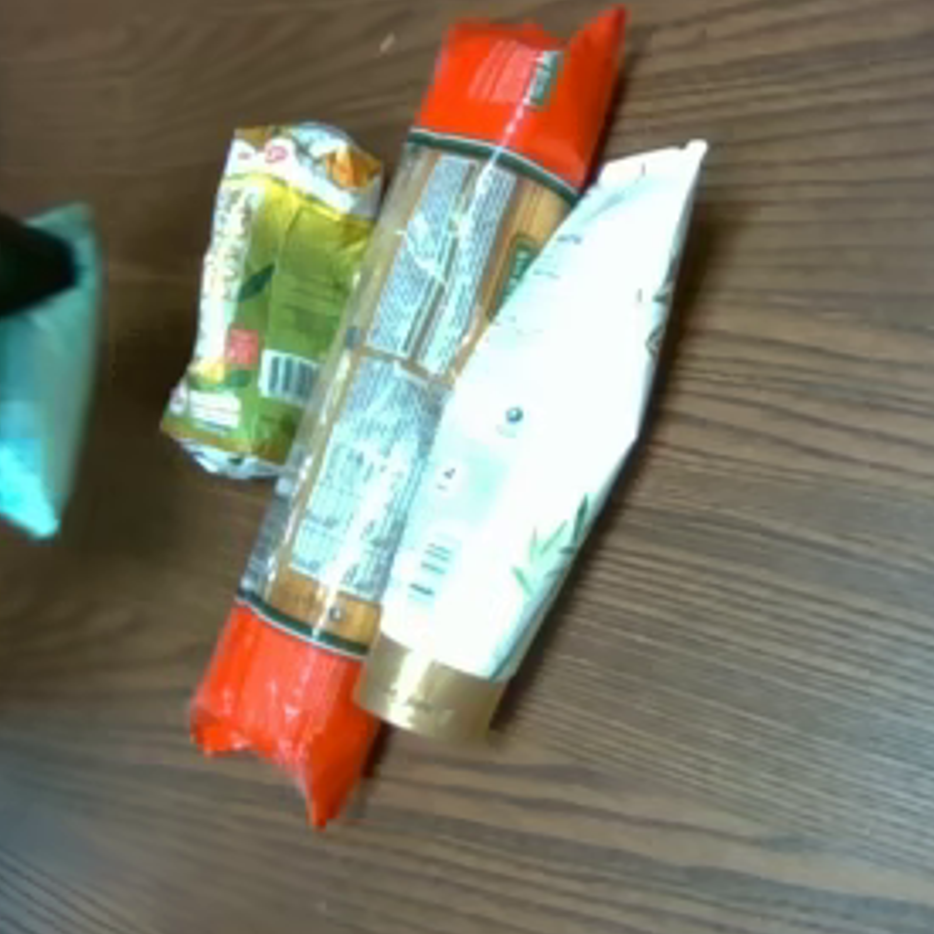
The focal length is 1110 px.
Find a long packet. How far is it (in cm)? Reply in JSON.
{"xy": [517, 103], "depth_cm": 38.5}
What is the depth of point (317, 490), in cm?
39.6
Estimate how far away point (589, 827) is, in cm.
37.1
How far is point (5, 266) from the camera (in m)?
0.39
